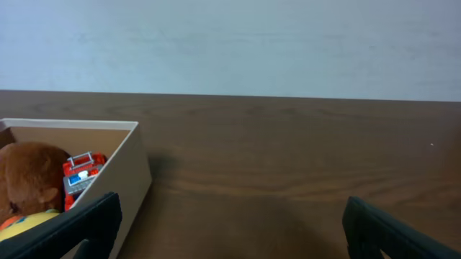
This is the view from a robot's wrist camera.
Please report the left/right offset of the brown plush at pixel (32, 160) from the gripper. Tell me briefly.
About 22.1 cm to the left.
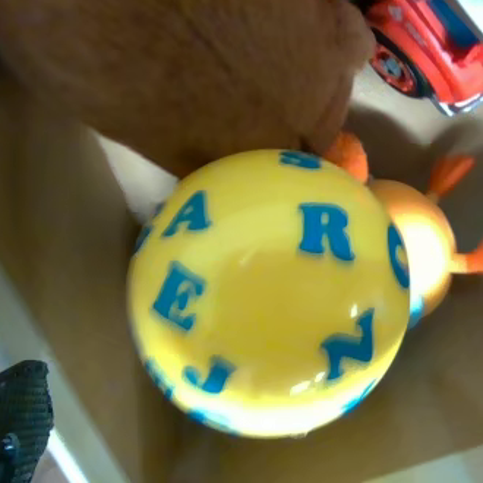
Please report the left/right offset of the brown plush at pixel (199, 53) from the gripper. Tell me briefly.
About 1.4 cm to the left.
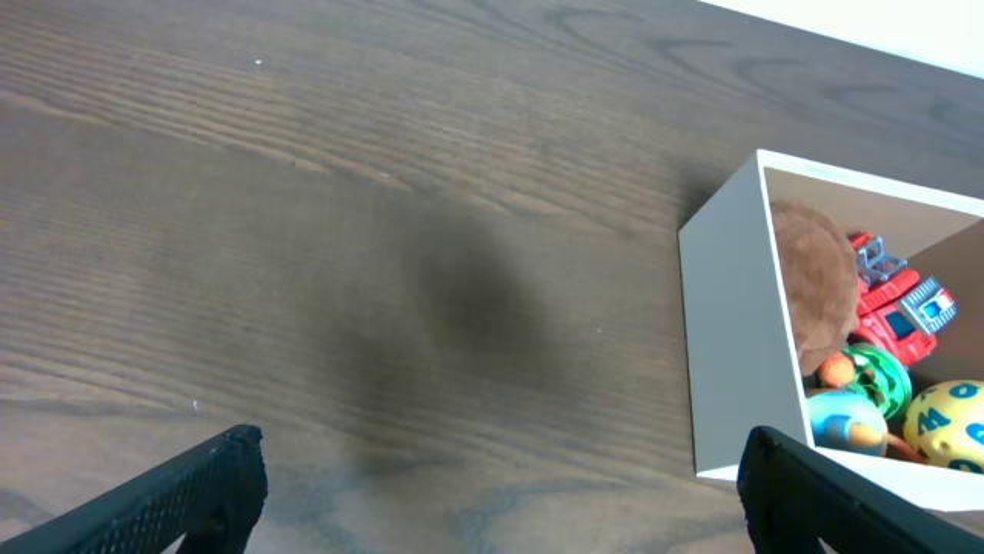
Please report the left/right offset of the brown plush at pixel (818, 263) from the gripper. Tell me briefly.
About 19.8 cm to the right.
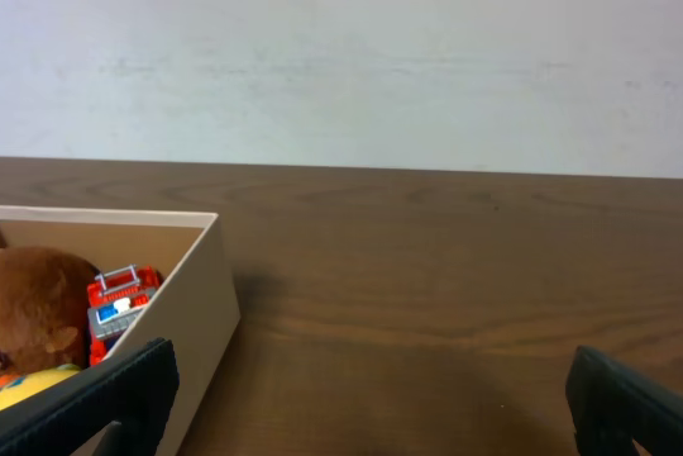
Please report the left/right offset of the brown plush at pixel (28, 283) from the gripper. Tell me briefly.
About 21.6 cm to the left.
